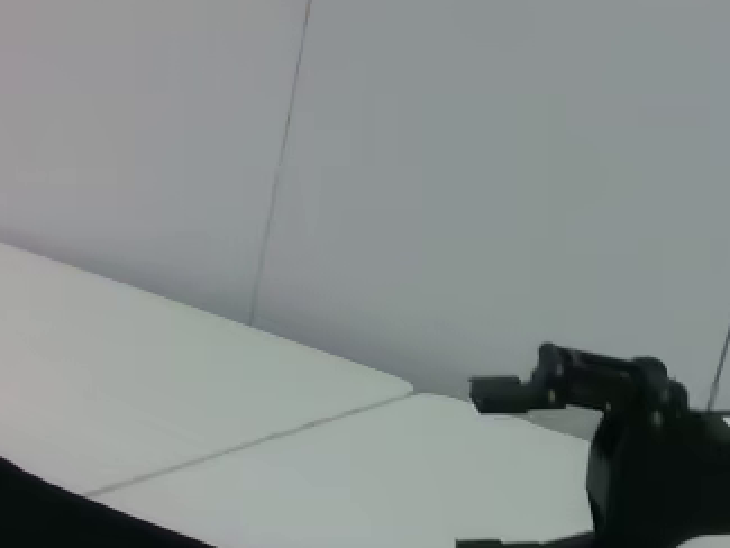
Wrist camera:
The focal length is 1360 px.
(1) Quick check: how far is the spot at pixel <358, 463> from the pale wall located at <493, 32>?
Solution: It comes to 13.1 inches.
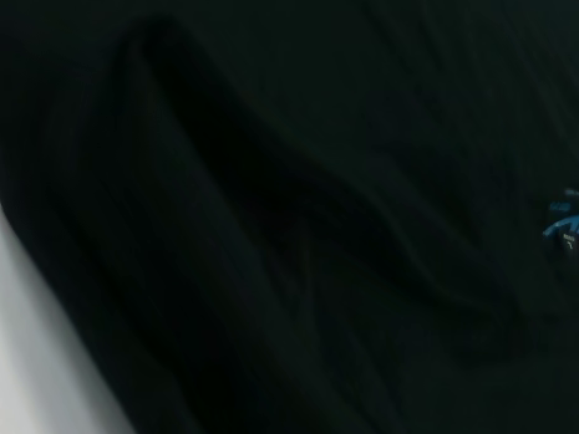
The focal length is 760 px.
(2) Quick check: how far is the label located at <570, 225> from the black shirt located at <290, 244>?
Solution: It comes to 7.4 inches.
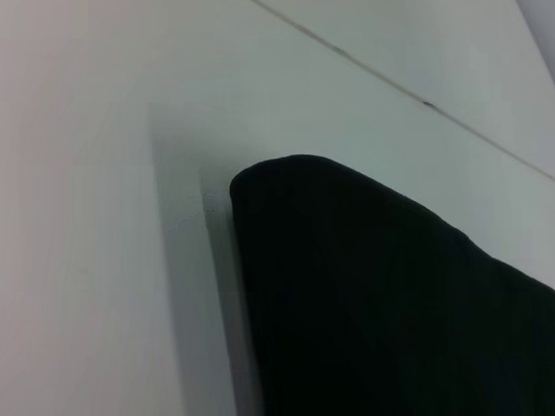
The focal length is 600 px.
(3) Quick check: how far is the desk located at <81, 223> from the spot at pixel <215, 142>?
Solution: It comes to 3.1 inches.
